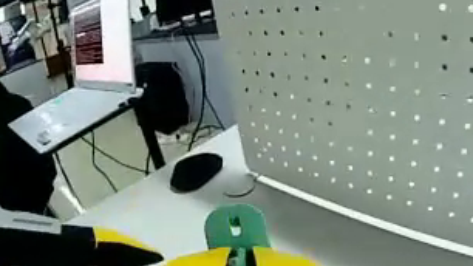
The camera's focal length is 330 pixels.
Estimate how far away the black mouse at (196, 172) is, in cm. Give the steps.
Physical size ≈ 9.2 cm
Endpoints: (170, 181), (221, 164)
Apparent size = √((221 - 170)² + (181 - 164)²) = 54 px
Distance = focal length · physical size / apparent size = 330 · 9.2 / 54 = 56.2 cm
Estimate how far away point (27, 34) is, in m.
3.69
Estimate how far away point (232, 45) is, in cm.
43.4
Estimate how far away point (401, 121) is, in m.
0.29
